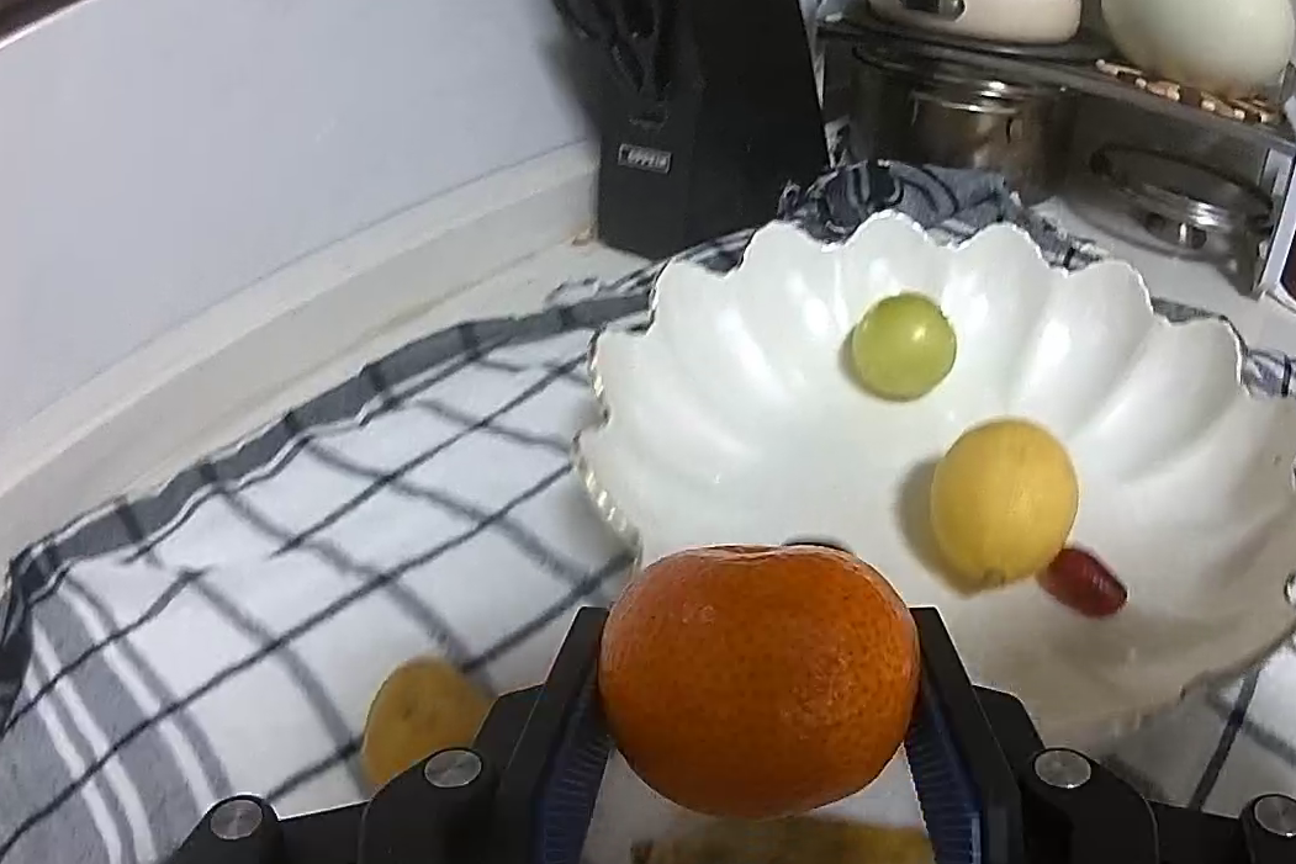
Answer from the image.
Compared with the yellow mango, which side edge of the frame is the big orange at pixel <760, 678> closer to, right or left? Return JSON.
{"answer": "right"}
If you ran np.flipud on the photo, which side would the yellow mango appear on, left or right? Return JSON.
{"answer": "left"}
